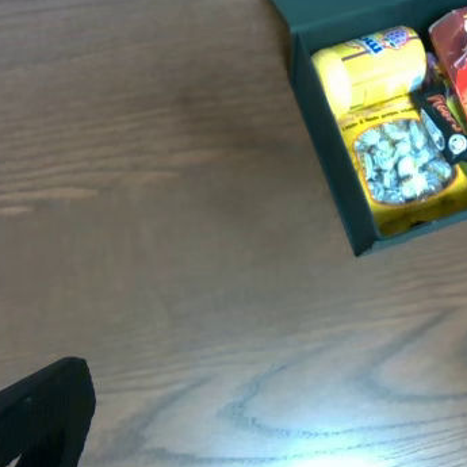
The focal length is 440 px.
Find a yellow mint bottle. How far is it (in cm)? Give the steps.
Location: (370, 67)
Endpoints: (323, 86), (422, 49)
Span in the image = sqrt((422 - 323)^2 + (86 - 49)^2) = 106 px
Real span ≈ 8.9 cm
Depth = focal length * real span / span in the image = 440 * 8.9 / 106 = 36.9 cm
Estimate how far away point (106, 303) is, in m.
0.382
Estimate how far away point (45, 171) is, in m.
0.402
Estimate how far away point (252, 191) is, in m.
0.404
